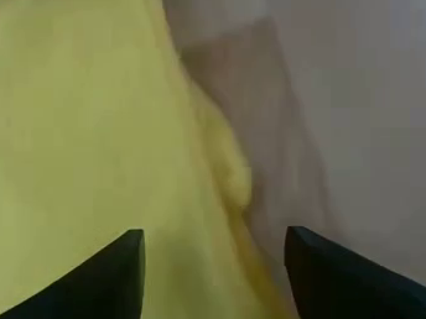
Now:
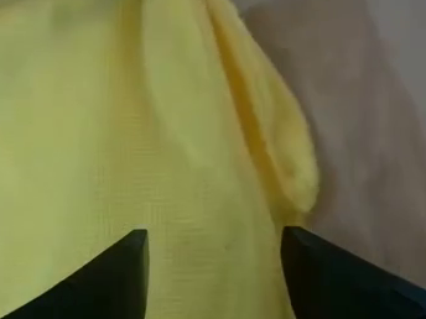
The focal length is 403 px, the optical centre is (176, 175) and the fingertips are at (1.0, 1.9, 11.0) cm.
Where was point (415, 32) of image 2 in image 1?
[322, 88]
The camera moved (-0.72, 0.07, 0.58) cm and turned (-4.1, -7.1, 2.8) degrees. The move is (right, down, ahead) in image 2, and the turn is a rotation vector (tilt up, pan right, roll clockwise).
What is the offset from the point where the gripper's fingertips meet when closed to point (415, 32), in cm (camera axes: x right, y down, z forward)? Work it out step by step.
Match in image 1: (322, 88)
Lens distortion: small
Without the rotation = (322, 88) rotated by (4.1, 7.1, -2.8) degrees = (379, 43)
Disparity in x = 379 − 415 = -36 px
Pixels from centre = 379 − 176 = 203 px
Depth = (focal length × move right − pixels from centre × move ahead) / disparity = (403 × (-0.72) − 203 × 0.58) / (-36) = (-290.16 − 117.74) / (-36) = -407.9 / (-36) = 11.3 cm
Right of the camera = (x − centre x) × depth / focal length = (415 − 176) × 11.3 / 403 = 6.7 cm
Down from the camera = (y − centre y) × depth / focal length = (32 − 175) × 11.3 / 403 = -4.0 cm
From the fingertips = (right, down, depth) − fingertips = (6.7, -4.0, 11.3) − (1.0, 1.9, 11.0) = (5.7, -5.9, 0.3) cm
Is that point where the fingertips would close? no
